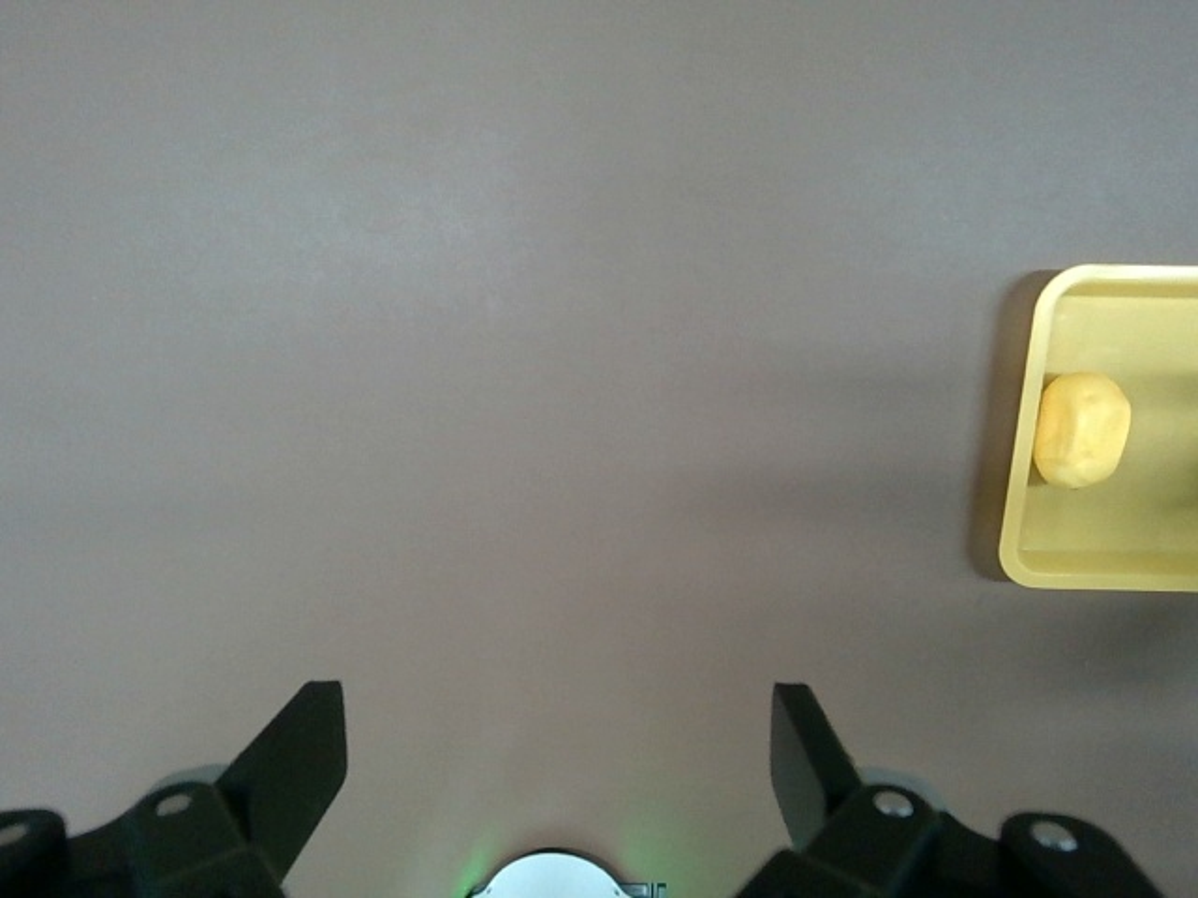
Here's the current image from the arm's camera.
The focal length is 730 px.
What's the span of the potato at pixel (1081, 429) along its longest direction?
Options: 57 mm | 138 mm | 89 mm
89 mm
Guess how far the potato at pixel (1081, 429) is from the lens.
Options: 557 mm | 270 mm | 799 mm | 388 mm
557 mm
